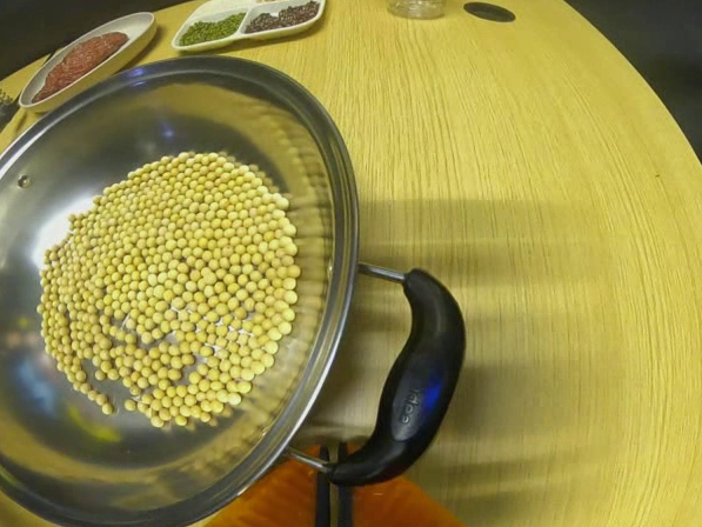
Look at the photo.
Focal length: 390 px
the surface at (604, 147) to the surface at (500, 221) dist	13 centimetres
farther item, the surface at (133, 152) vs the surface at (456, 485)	the surface at (133, 152)
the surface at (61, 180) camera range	20 centimetres
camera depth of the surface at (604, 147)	22 centimetres
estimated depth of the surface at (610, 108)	24 centimetres
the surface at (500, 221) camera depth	20 centimetres
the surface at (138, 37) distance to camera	30 centimetres
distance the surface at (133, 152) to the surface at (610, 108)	37 centimetres
